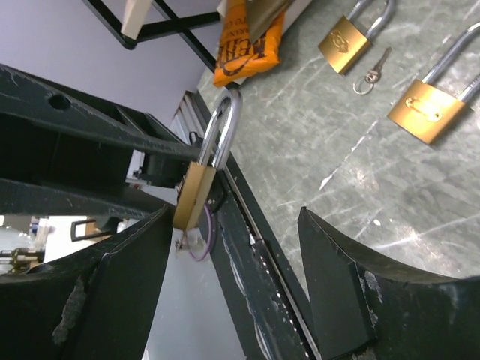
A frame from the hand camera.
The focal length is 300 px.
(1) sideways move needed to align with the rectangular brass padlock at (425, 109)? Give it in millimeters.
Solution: 176 millimeters right
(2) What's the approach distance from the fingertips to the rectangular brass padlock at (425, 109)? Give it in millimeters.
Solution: 150 millimeters
